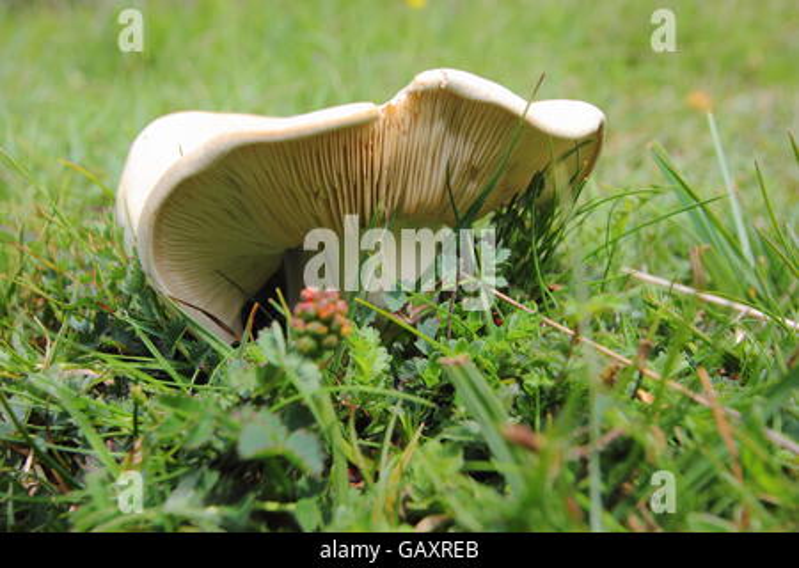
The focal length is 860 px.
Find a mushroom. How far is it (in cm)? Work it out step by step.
Position in the image: (324, 176)
Edge pixels: (128, 229), (601, 112)
Span in pixels = √((601 - 128)² + (229 - 112)²) = 487 px
Physical span ≈ 10.1 cm
Distance = focal length · physical span / span in pixels = 860 · 10.1 / 487 = 17.8 cm
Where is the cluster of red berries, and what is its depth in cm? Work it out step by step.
Position in the image: (320, 322)
Edge pixels: (313, 355), (325, 291)
Span in pixels = √((325 - 313)² + (355 - 291)²) = 65 px
Physical span ≈ 1.1 cm
Distance = focal length · physical span / span in pixels = 860 · 1.1 / 65 = 14.6 cm
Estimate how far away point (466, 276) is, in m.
0.187
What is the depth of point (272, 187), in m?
0.174
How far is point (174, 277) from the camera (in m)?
0.192
